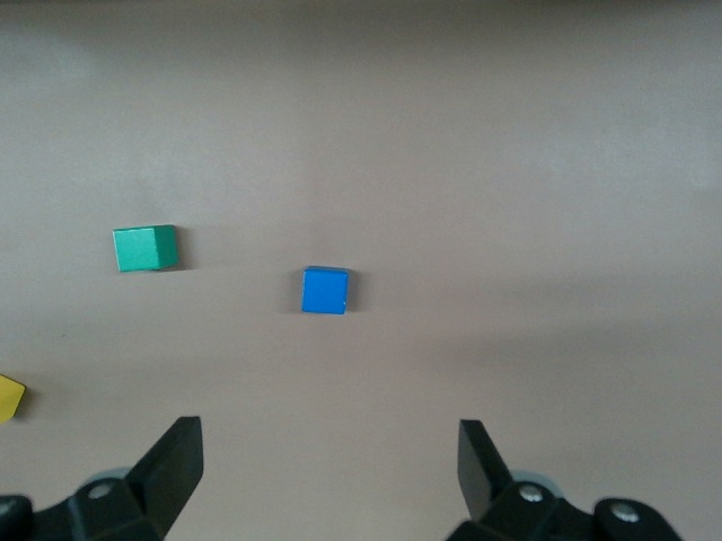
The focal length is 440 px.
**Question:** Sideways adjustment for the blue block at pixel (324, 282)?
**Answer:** left 0.03 meters

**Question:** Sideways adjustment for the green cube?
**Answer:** left 0.24 meters

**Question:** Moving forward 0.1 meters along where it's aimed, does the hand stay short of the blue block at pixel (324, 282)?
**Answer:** yes

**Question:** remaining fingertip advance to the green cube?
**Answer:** 0.35 meters

